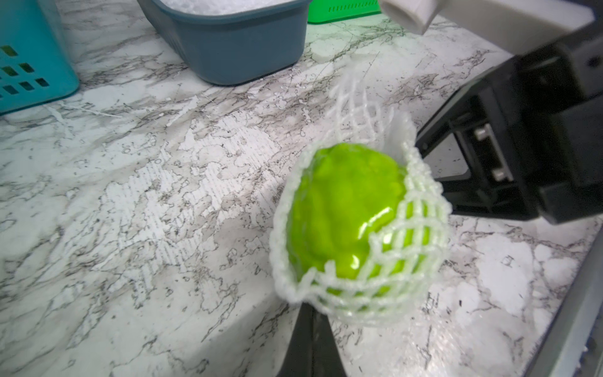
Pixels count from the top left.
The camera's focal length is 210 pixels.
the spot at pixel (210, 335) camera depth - 0.12 m
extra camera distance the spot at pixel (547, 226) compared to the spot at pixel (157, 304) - 0.05 m
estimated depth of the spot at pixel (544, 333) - 0.13 m
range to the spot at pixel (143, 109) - 0.20 m
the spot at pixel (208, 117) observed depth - 0.20 m
